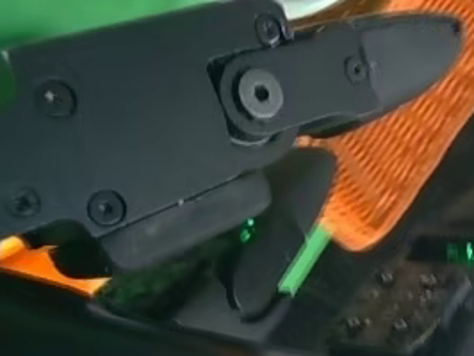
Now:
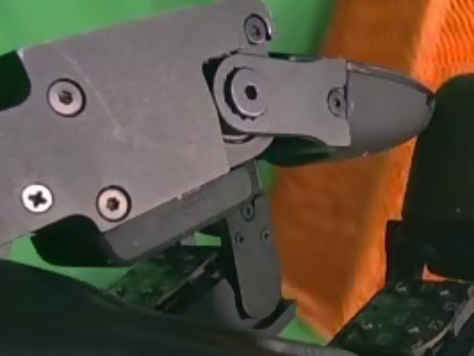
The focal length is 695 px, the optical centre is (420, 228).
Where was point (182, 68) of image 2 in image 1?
moved
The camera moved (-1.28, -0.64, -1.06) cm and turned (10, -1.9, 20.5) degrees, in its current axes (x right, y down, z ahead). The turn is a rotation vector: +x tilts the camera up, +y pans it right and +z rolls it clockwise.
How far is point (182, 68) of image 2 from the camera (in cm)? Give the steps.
In image 1: it moved, so can't triangulate
Depth ≈ 10.6 cm
